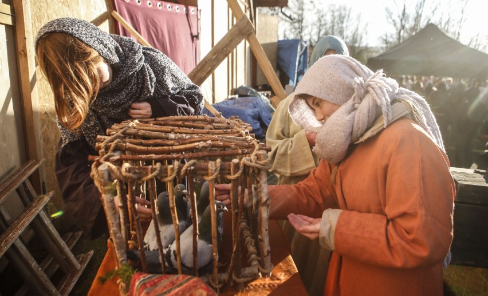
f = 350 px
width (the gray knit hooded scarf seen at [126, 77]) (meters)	0.4
